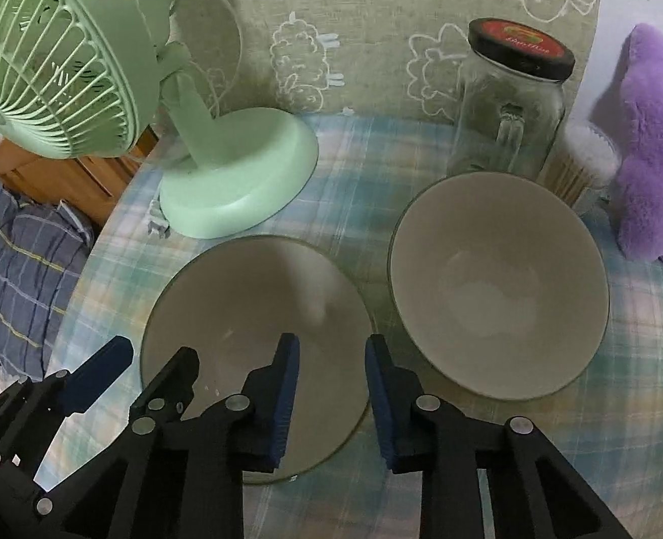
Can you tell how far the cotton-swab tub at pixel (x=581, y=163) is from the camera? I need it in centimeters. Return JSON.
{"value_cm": 16.4}

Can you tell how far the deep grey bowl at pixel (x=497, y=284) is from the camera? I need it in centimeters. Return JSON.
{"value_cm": 17.4}

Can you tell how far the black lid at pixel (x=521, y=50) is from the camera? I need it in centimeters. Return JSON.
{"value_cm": 11.4}

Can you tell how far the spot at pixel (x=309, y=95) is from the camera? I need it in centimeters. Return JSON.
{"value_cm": 30.7}

